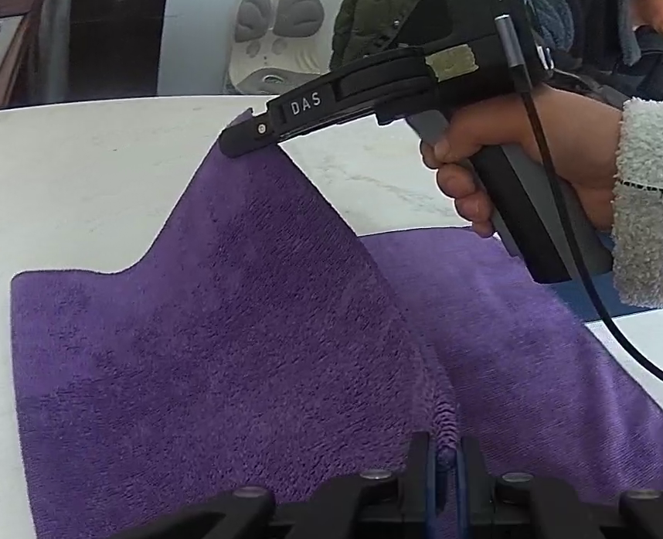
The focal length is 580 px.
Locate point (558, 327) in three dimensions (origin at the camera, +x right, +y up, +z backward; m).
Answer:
(0.167, -0.042, -0.399)

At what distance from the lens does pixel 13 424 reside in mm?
291

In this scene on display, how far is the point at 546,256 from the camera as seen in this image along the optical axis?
249mm

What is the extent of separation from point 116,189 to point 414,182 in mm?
287

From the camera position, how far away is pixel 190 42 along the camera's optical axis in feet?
6.42

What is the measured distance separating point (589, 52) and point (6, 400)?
95.7 cm

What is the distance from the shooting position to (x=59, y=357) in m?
0.32

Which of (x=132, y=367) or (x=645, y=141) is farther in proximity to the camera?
(x=132, y=367)

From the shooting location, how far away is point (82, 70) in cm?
166.8

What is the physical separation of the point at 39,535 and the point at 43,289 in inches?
6.66

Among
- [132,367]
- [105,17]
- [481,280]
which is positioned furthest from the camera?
[105,17]

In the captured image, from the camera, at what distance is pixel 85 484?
0.26m

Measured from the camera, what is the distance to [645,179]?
0.23 meters

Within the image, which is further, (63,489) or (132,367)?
(132,367)

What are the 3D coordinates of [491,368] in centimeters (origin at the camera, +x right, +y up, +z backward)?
(10.5, -6.5, -36.2)

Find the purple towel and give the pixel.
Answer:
(215, 341)

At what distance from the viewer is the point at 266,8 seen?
1.93 m

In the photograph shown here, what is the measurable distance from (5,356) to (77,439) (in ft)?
0.29
